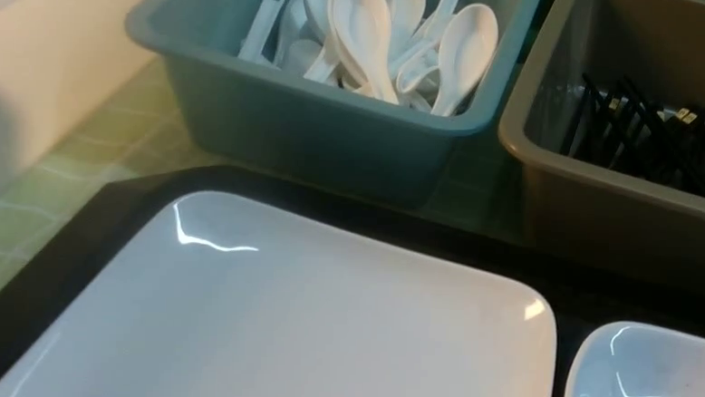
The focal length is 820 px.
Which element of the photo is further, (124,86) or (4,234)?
(124,86)

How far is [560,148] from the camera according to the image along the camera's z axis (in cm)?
61.8

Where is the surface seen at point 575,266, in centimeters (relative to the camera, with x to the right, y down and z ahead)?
(14.0, 4.2, 50.2)

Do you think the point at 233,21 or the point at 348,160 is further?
the point at 233,21

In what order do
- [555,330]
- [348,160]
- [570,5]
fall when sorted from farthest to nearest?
1. [570,5]
2. [348,160]
3. [555,330]

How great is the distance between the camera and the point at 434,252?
0.507 m

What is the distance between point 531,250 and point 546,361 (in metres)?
0.100

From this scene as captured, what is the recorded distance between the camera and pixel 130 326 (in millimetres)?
432

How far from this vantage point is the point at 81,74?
0.553m

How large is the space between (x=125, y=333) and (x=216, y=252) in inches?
2.88

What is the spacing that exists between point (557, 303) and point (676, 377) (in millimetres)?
84

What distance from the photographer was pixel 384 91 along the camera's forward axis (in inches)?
22.16

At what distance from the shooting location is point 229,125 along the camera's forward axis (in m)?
0.542

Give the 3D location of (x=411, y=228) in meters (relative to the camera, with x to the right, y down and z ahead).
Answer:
(0.037, 0.019, 0.521)

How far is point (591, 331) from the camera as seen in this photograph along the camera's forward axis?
468 millimetres

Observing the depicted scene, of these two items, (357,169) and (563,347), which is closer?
(563,347)

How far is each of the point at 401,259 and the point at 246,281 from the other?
0.089 metres

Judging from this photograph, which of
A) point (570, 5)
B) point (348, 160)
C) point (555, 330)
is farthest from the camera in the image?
point (570, 5)

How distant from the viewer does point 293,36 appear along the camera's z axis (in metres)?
0.653

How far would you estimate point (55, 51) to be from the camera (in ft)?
1.696

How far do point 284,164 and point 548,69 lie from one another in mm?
187

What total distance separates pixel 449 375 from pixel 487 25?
0.279 meters

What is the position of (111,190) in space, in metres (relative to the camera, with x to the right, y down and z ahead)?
(-0.135, -0.004, 0.489)
